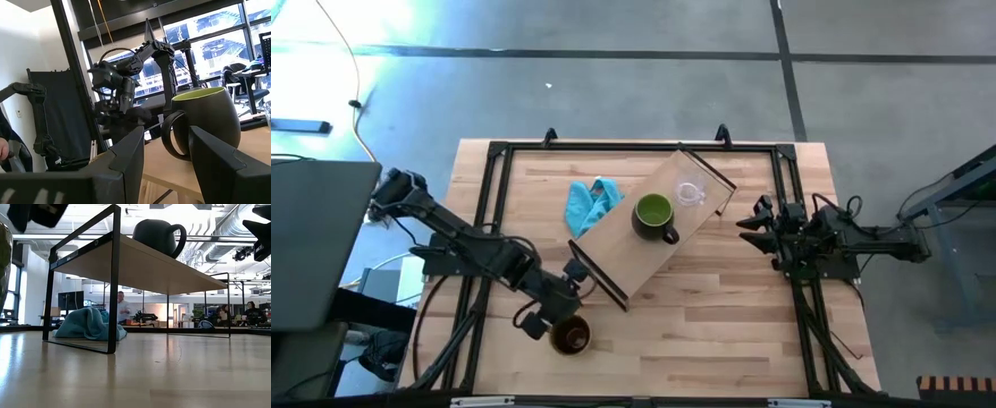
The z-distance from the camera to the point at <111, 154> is seven centimetres.
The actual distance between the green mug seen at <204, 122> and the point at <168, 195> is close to twenty-nine centimetres.
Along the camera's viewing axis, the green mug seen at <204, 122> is twenty-four centimetres out.
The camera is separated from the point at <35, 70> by three hundred thirty-four centimetres.
